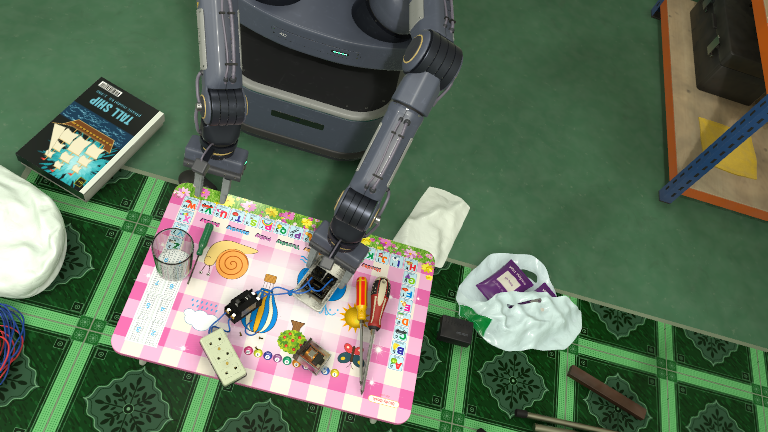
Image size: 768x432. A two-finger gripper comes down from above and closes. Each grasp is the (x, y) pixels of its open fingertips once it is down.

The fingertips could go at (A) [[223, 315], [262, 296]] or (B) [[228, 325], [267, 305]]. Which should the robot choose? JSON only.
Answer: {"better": "A", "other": "slips"}

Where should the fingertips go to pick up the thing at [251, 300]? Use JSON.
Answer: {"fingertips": [[221, 311], [264, 300]]}

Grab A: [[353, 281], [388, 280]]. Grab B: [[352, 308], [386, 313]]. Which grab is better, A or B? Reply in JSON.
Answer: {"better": "B", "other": "off_balance"}

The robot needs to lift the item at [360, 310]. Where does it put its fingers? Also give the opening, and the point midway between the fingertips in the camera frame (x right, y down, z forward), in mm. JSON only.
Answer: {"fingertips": [[353, 311], [386, 313]], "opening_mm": 71, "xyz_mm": [-30, 204, 1422]}

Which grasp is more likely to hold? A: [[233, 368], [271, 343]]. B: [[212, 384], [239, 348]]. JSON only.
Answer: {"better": "B", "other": "finger_hits_object"}

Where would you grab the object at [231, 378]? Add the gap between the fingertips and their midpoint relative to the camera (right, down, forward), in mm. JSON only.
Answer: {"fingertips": [[206, 369], [238, 351]], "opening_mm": 69, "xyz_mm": [-312, 280, 1299]}

